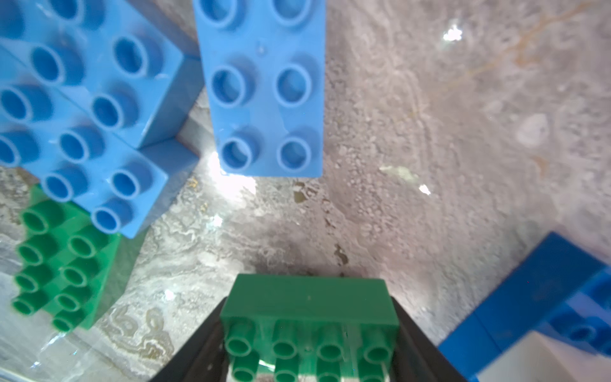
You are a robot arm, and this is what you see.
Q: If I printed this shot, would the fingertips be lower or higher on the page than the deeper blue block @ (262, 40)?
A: The fingertips are lower in the shot.
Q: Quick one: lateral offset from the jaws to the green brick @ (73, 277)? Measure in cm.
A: 9.1 cm left, more or less.
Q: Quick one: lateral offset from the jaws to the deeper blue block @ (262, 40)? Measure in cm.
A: 1.1 cm left, more or less.
